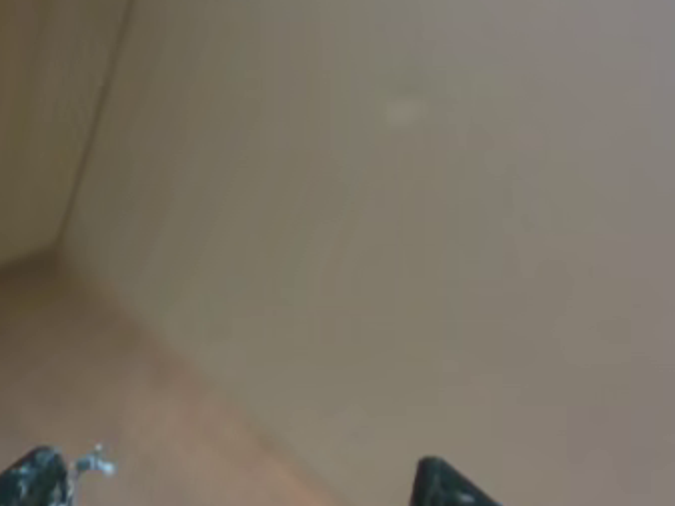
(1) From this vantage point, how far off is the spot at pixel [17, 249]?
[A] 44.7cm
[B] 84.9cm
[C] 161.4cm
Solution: A
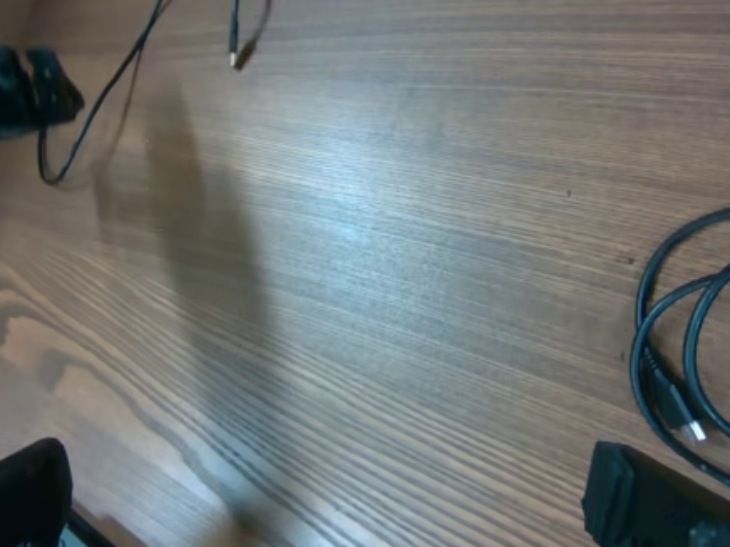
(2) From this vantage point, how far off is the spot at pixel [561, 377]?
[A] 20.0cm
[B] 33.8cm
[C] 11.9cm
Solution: B
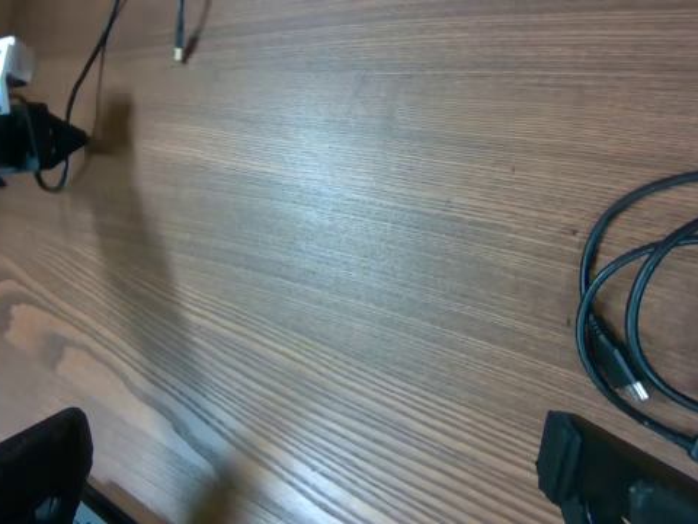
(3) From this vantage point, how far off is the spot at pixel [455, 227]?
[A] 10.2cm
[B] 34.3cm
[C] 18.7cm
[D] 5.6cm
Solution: B
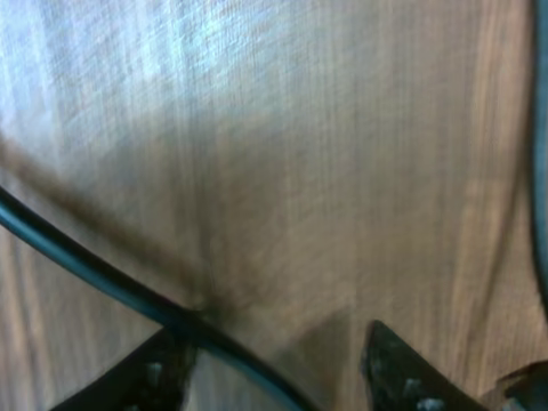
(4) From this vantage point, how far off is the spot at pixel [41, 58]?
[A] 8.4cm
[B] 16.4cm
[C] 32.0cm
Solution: A
